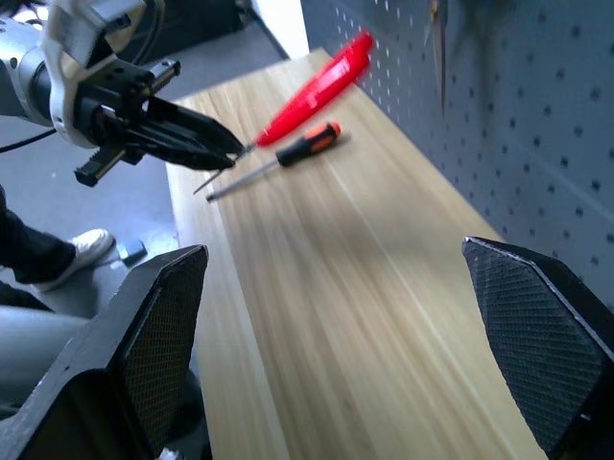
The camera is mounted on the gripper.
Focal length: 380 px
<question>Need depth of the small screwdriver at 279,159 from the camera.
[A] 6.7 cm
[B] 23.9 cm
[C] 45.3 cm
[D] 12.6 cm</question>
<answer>[C] 45.3 cm</answer>
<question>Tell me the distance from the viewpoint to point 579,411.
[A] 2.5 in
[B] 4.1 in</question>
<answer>[A] 2.5 in</answer>
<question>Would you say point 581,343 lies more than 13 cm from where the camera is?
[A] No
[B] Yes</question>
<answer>[A] No</answer>
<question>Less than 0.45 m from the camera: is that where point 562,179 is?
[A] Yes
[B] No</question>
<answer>[A] Yes</answer>
